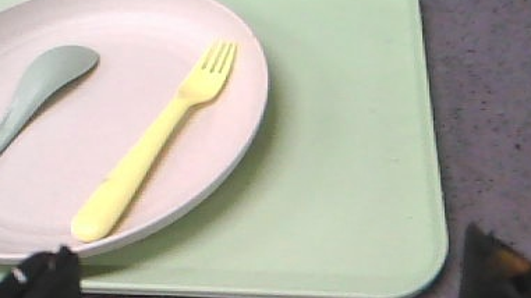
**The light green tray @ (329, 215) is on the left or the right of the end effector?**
Right

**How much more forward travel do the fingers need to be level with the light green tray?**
216 mm

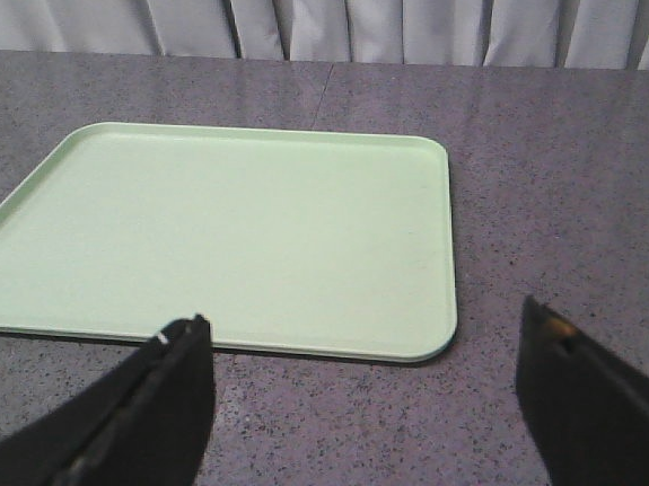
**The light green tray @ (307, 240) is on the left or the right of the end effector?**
Left

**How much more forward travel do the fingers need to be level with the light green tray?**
306 mm

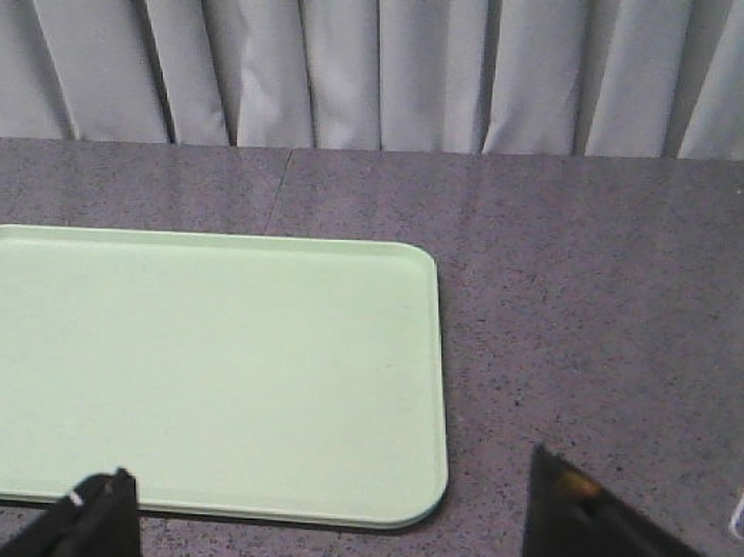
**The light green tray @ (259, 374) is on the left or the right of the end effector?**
Left

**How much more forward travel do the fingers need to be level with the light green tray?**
306 mm

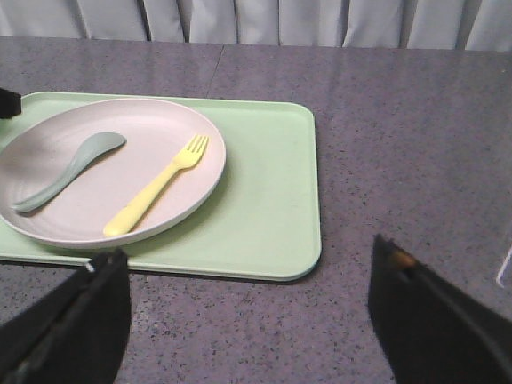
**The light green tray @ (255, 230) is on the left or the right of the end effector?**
Right

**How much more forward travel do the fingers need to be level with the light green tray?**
248 mm

